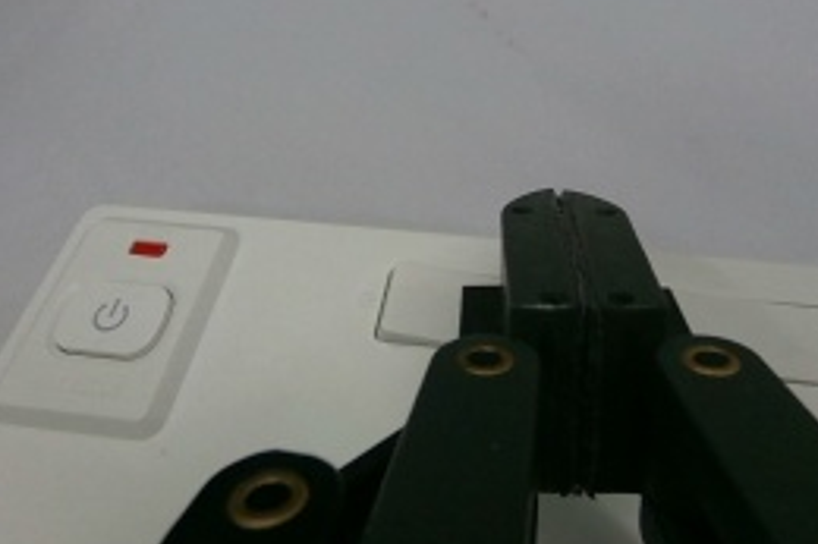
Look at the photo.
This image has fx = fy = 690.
Give the true size of the power button along its longest axis. Roughly is fine. Use a full sentence. Answer: Taking its longest dimension, the power button measures about 18 millimeters.
